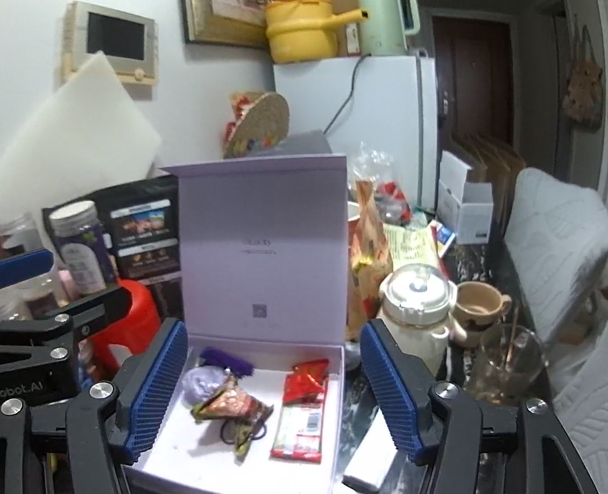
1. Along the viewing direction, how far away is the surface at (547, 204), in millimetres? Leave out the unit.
601
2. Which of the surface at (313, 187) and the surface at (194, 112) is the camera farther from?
surface at (194, 112)
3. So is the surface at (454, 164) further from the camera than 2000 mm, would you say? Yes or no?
No
